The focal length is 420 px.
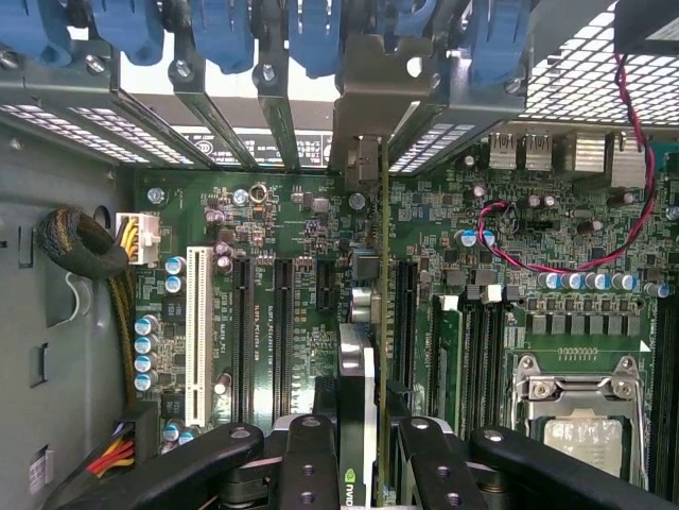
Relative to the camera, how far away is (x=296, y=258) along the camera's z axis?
0.212 meters

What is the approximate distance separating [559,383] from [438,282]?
84 millimetres

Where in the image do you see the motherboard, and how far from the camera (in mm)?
(276, 213), 211 mm

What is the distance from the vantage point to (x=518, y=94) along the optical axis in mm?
105

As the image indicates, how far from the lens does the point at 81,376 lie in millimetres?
176

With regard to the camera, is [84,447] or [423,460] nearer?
[423,460]

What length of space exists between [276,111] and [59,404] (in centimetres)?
14.2

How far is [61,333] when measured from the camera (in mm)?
161

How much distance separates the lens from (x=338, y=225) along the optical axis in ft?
0.697

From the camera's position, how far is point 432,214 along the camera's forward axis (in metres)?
0.215

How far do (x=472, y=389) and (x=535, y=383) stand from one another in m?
0.033

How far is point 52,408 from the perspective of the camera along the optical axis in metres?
0.157

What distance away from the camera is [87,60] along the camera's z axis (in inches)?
3.83

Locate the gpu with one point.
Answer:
(358,366)

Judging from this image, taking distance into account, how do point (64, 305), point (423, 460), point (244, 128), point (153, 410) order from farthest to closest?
point (153, 410)
point (64, 305)
point (244, 128)
point (423, 460)

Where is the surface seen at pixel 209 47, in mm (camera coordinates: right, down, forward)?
(-28, -46, 90)

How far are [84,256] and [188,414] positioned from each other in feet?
0.306

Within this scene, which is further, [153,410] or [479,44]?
[153,410]

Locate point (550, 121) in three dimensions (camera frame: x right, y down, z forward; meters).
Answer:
(0.092, -0.060, 0.180)
